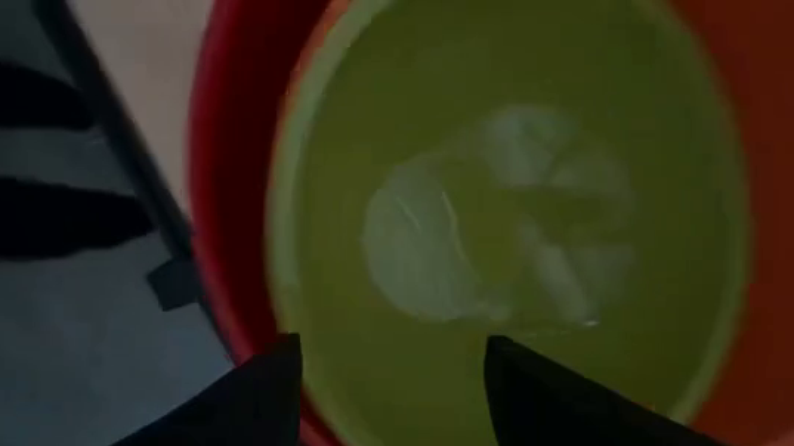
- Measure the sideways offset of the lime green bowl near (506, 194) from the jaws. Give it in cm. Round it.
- right by 5 cm
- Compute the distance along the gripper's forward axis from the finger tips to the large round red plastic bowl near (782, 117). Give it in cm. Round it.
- 8 cm
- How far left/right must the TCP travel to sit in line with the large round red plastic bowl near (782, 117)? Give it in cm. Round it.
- right by 14 cm
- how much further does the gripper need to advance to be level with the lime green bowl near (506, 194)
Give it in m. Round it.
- 0.10 m
